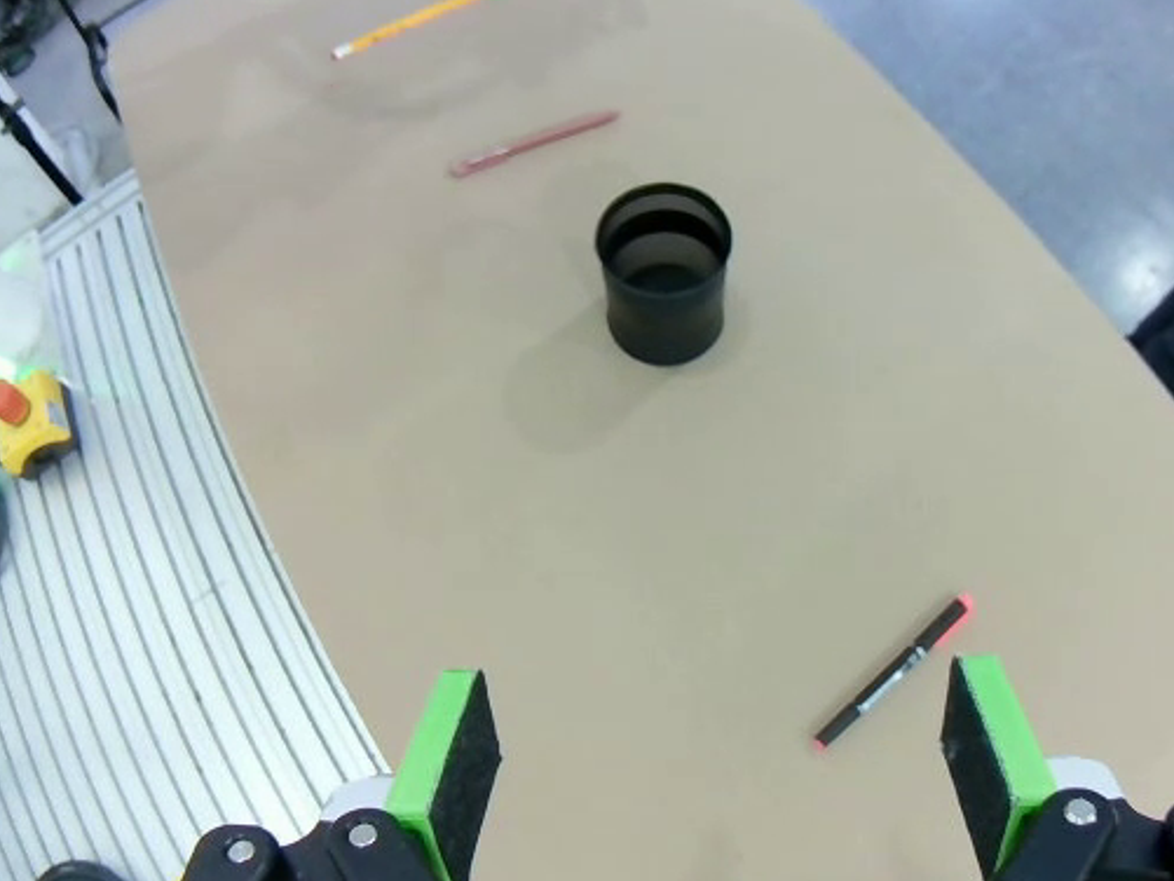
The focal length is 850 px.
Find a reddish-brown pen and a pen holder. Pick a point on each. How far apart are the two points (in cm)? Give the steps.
Reddish-brown pen: pixel (589, 123), depth ≈ 65.2 cm
Pen holder: pixel (666, 235), depth ≈ 54.9 cm
Offset in the image plane ≈ 14.0 cm
Depth offset = 65.2 - 54.9 = 10.3 cm
Distance = √(offset in the image plane² + depth offset²) = √(14.0² + 10.3²) = 17.4 cm
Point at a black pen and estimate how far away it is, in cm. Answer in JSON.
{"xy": [957, 610], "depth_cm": 52.0}
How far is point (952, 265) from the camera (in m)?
0.62
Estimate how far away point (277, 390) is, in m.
0.57
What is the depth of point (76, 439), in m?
0.69
